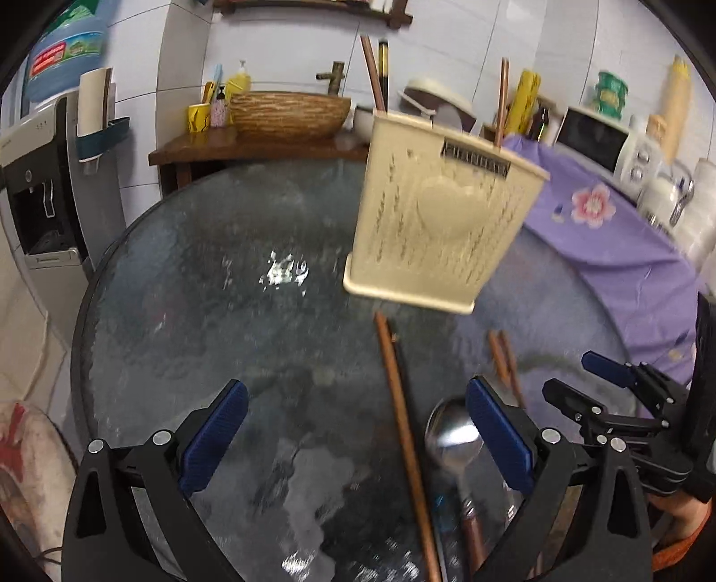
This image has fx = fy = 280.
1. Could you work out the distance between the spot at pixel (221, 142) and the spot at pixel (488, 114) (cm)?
About 120.3 centimeters.
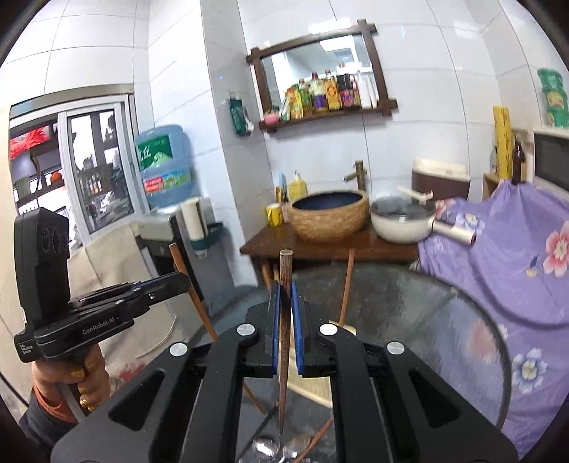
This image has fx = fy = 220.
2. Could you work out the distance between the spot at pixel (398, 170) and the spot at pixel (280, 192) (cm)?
About 68.7 centimeters.
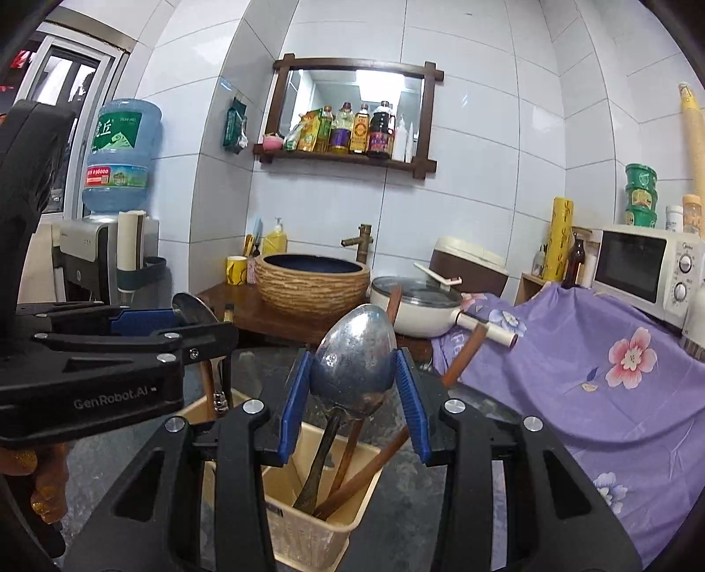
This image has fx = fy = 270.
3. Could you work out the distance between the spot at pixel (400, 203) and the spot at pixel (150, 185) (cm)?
About 99.9 centimeters.
